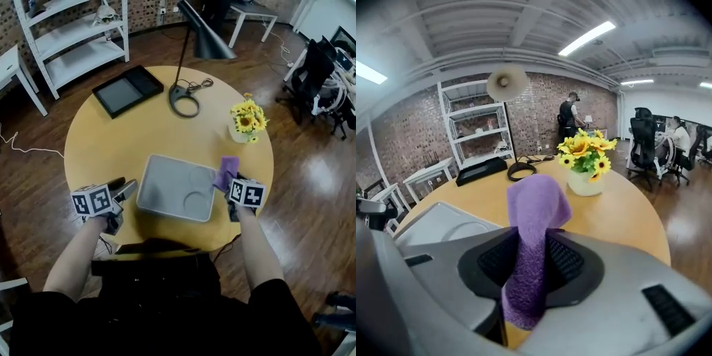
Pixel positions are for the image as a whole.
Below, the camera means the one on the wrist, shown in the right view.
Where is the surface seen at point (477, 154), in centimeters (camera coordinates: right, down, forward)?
(-124.0, -52.7, 211.8)

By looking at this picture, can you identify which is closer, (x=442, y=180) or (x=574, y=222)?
(x=574, y=222)

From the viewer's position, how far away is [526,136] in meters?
2.445

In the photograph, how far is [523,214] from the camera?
0.098 metres

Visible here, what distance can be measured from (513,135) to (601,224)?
97.06 inches

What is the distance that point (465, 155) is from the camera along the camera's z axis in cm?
200.6

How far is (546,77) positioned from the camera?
2075 mm

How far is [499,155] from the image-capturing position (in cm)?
174.2

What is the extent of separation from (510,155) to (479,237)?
242.4 centimetres

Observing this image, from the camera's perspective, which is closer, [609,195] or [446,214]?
[446,214]

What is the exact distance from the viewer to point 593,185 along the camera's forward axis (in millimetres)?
277

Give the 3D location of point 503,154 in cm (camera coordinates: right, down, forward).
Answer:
(-53.1, -42.1, 176.9)

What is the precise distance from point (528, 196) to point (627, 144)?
4.867 m

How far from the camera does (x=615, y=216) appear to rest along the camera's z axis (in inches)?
8.57

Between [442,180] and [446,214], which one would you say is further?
[442,180]

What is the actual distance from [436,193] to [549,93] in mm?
3079

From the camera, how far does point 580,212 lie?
25.4cm

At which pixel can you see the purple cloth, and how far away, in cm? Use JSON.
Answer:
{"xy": [534, 201], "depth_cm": 10.0}
